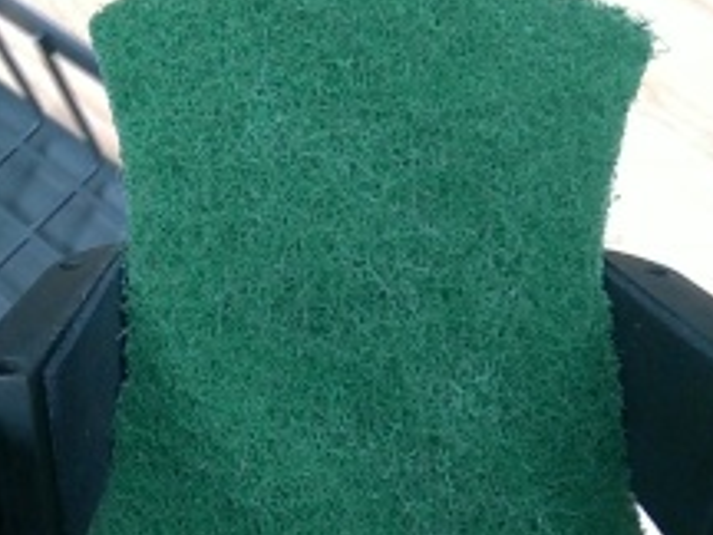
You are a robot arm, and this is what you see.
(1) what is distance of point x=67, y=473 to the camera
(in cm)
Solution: 6.6 centimetres
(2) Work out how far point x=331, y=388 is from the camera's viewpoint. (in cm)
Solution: 7.5 centimetres
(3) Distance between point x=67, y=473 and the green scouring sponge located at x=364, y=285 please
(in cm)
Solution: 3.5 centimetres
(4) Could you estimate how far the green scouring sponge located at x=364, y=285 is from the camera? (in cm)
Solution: 7.6 centimetres
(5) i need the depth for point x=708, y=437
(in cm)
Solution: 7.1 centimetres
